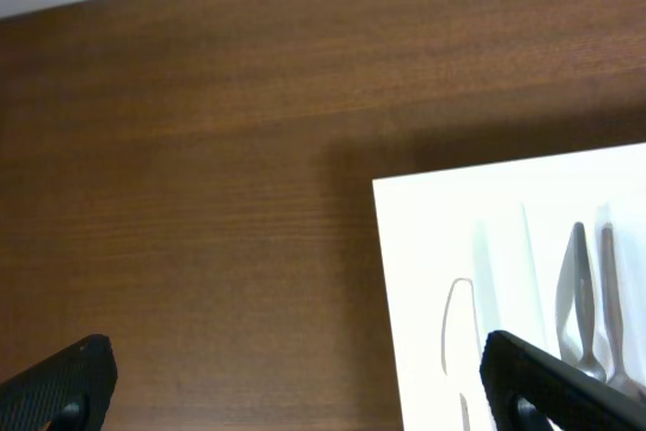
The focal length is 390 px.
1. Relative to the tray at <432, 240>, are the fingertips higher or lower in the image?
Lower
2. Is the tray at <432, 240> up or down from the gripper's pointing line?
Down
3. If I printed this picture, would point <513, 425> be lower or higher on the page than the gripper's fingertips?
Lower
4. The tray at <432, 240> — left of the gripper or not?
No
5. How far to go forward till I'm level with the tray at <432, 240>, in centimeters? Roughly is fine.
19 cm
